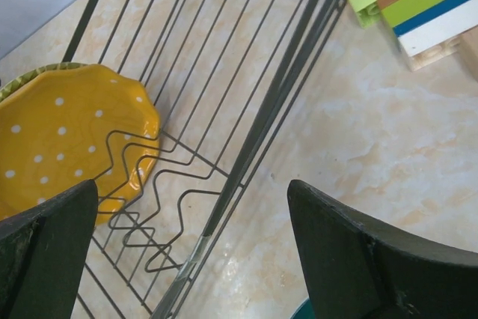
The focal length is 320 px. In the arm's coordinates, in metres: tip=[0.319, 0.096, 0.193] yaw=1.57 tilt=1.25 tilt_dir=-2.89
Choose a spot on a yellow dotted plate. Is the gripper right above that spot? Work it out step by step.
Yellow dotted plate: at (50, 143)
Spot straight below the gripper: (312, 212)
Offset right in the image ≈ -0.203 m
Offset up in the image ≈ 0.065 m
Image right, in the arm's axes = (cos(yaw), sin(yaw)) = (cos(1.57), sin(1.57)) = (0.001, 1.000)
Image up, in the arm's axes = (-sin(yaw), cos(yaw)) = (-1.000, 0.001)
Move = offset right · image right + offset up · image up = -0.203 · (0.001, 1.000) + 0.065 · (-1.000, 0.001) = (-0.065, -0.203) m
Goal = tip + move = (0.319, 0.096) + (-0.065, -0.203) = (0.254, -0.107) m
Distance to move = √((-0.065)² + (-0.203)²) = 0.213 m
Lined up (within 0.02 m)? 0.213 ≥ 0.02, so no
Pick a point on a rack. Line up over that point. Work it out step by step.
Rack: at (221, 46)
Spot straight below the gripper: (312, 212)
Offset right in the image ≈ -0.086 m
Offset up in the image ≈ 0.197 m
Image right, in the arm's axes = (cos(yaw), sin(yaw)) = (cos(1.57), sin(1.57)) = (0.001, 1.000)
Image up, in the arm's axes = (-sin(yaw), cos(yaw)) = (-1.000, 0.001)
Move = offset right · image right + offset up · image up = -0.086 · (0.001, 1.000) + 0.197 · (-1.000, 0.001) = (-0.197, -0.086) m
Goal = tip + move = (0.319, 0.096) + (-0.197, -0.086) = (0.122, 0.010) m
Distance to move = √((-0.197)² + (-0.086)²) = 0.215 m
Lined up already (within 0.02 m)? 0.215 ≥ 0.02, so no
